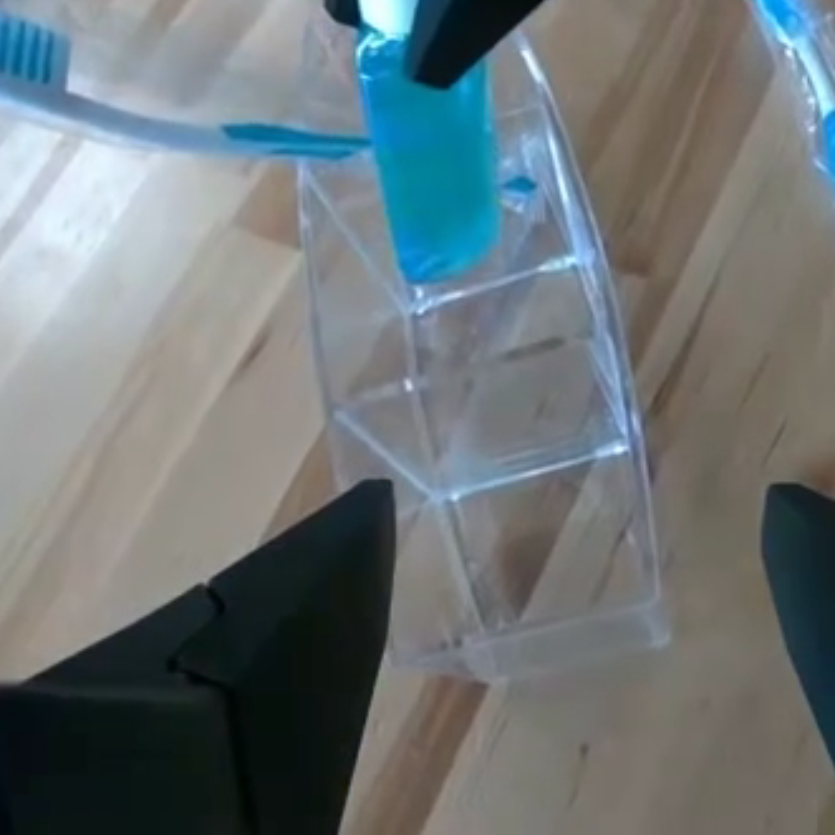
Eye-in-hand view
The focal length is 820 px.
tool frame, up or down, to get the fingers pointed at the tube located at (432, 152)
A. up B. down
A. up

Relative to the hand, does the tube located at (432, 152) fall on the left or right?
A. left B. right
A. left

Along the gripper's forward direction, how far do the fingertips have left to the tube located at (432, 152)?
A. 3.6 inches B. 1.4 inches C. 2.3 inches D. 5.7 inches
A. 3.6 inches

